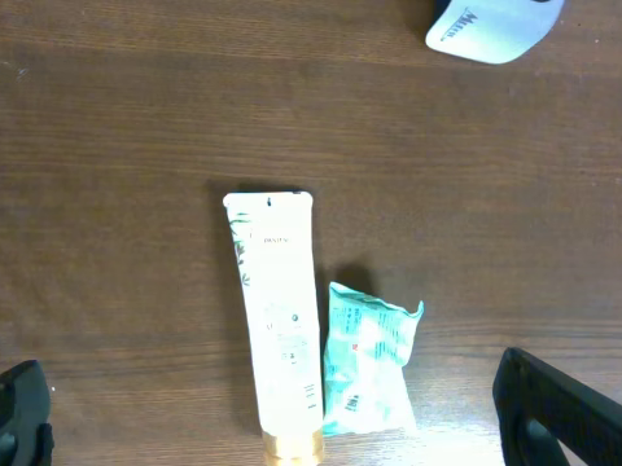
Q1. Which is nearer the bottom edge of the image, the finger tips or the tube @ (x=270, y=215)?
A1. the finger tips

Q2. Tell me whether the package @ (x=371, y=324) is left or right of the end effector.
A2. right

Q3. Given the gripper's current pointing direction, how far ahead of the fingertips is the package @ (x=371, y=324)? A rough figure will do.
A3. around 8 in

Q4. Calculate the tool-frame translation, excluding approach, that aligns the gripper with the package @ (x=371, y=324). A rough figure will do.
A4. right: 3 in and down: 5 in

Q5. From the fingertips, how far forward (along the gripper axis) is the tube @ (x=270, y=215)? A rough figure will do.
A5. around 10 in

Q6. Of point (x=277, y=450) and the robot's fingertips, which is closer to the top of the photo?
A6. the robot's fingertips

